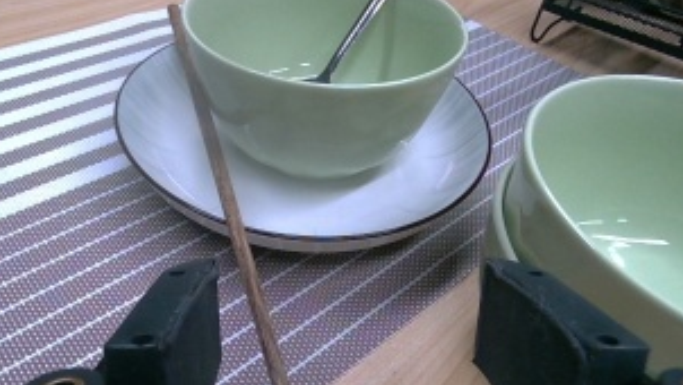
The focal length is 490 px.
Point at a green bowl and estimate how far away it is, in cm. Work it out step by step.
Location: (320, 130)
Opposite edges: (206, 87), (446, 87)
Span in pixels = 446 - 206 = 240 px
Real span ≈ 9.6 cm
Depth = focal length · real span / span in pixels = 490 · 9.6 / 240 = 19.6 cm
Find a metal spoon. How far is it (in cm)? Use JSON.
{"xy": [329, 69], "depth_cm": 24.8}
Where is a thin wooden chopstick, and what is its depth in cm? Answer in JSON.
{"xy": [211, 143], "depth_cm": 20.4}
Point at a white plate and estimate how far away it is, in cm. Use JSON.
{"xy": [351, 214], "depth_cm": 22.7}
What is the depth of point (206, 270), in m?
0.094
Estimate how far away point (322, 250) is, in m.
0.191
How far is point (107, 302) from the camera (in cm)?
19.5
